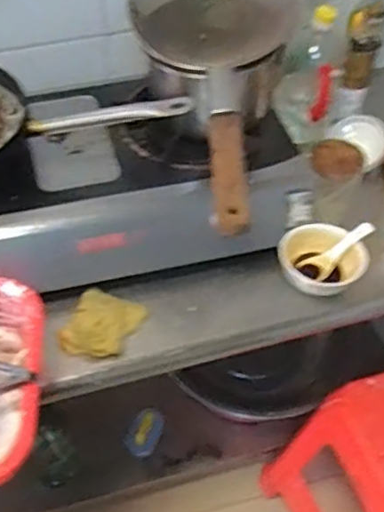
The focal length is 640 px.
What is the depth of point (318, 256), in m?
0.96
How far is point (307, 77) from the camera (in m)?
1.03
